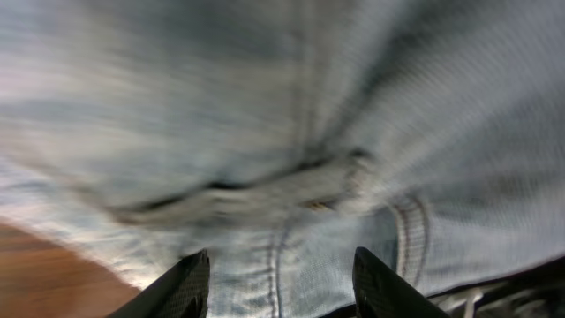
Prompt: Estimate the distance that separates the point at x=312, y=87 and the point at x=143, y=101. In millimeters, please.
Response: 36mm

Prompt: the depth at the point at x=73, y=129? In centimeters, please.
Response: 6cm

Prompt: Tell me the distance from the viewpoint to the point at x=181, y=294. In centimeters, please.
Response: 7cm

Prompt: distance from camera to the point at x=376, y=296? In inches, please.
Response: 3in

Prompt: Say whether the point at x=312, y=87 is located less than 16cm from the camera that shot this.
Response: Yep

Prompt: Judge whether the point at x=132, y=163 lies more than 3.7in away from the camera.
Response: Nope

